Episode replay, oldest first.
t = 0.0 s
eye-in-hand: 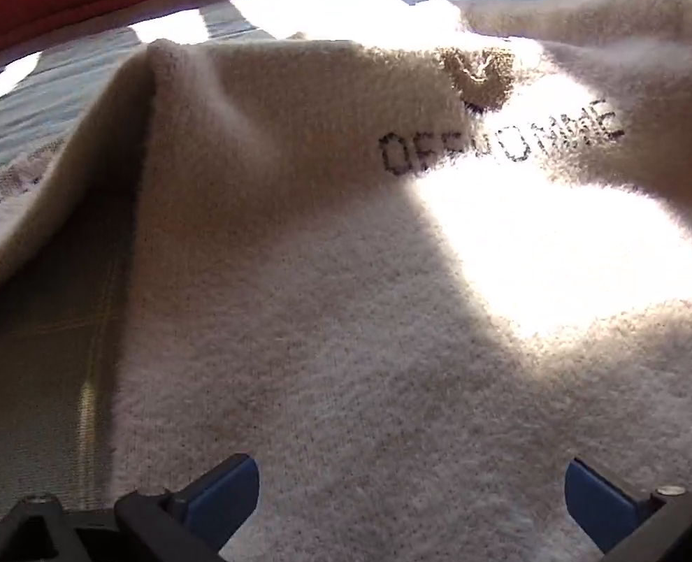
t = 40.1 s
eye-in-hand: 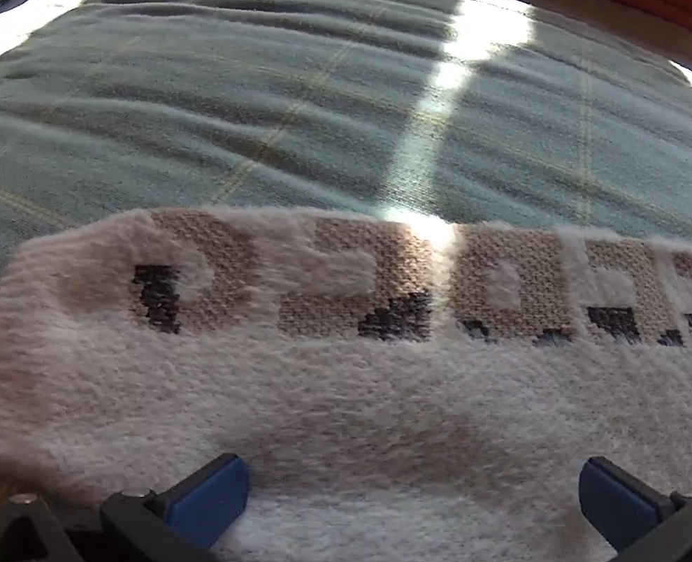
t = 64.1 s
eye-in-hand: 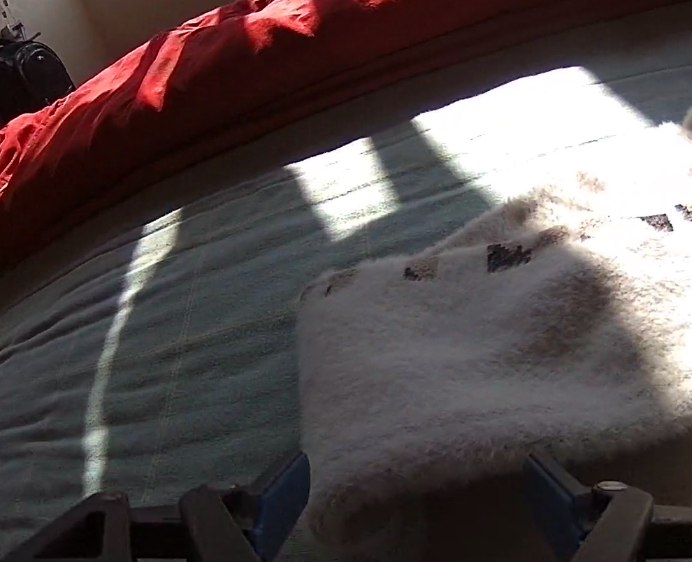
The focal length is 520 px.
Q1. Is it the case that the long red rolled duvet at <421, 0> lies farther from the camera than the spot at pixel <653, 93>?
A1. yes

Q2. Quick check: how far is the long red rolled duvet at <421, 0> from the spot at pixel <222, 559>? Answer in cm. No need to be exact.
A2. 63

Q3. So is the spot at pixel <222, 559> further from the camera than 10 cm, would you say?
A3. no

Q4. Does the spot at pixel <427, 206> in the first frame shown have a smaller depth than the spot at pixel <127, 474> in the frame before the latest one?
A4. no

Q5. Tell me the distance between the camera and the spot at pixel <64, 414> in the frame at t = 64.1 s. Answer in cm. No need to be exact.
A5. 40

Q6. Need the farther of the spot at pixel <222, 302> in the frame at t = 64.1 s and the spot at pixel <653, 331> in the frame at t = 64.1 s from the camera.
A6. spot at pixel <222, 302> in the frame at t = 64.1 s

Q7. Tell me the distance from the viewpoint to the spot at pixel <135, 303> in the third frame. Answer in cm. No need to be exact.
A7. 48

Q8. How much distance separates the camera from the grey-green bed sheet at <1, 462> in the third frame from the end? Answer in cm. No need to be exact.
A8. 19

